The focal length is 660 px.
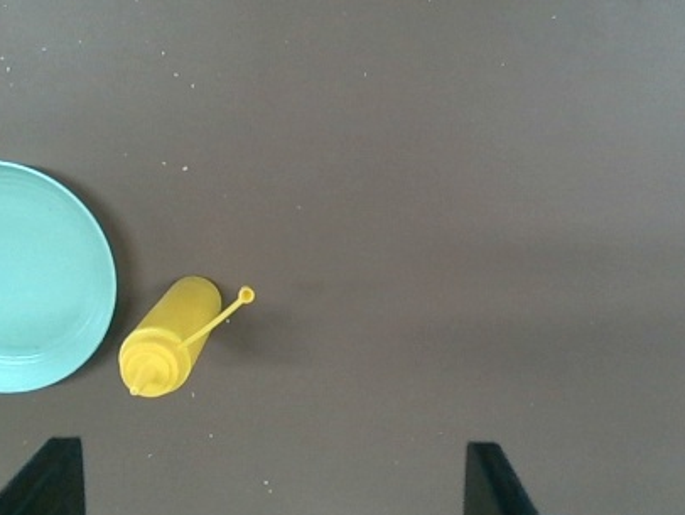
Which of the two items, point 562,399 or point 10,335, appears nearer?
point 10,335

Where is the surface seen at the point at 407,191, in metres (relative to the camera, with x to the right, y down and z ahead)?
(0.054, -0.056, 0.551)

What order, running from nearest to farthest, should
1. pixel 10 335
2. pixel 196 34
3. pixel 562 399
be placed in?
pixel 196 34 → pixel 10 335 → pixel 562 399

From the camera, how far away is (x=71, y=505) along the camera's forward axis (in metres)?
0.146

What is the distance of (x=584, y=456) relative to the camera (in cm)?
61.4

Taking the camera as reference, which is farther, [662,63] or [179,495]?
[179,495]

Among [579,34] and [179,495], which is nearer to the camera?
[579,34]

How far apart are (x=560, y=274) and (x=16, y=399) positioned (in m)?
0.495

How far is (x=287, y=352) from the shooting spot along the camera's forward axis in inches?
22.78

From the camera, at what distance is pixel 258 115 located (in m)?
0.532

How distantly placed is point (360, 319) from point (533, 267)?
0.515ft

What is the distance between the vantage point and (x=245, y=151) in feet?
1.764

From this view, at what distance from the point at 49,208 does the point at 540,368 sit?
44.7 centimetres

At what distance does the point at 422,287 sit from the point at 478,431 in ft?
0.477

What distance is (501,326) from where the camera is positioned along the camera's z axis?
582mm

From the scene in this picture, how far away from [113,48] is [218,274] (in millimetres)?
205

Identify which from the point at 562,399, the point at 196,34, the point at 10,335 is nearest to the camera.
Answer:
the point at 196,34

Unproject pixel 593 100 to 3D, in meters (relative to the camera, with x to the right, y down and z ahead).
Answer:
(0.208, -0.131, 0.541)

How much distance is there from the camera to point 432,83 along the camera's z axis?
0.532 m

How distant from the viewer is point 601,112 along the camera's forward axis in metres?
0.543

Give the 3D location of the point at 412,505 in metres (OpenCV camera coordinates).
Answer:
(0.064, 0.229, 0.619)

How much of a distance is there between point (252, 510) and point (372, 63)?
41.6cm

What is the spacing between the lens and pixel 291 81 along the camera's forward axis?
1.728ft
